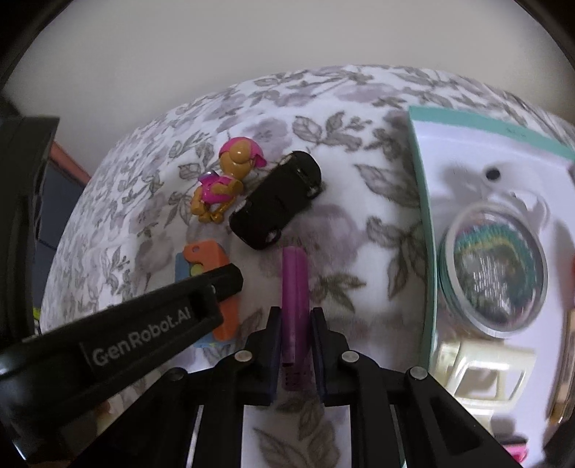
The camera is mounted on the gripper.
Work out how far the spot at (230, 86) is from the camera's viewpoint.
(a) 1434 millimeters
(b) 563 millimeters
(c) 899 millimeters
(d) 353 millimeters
d
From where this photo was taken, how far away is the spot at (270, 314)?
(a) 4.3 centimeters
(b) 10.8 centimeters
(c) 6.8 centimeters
b
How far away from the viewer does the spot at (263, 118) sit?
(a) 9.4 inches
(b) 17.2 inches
a
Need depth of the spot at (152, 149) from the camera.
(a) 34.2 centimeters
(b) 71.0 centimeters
a
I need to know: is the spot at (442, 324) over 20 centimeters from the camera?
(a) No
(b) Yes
a
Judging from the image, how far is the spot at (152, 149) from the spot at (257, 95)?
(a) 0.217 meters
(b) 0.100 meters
a
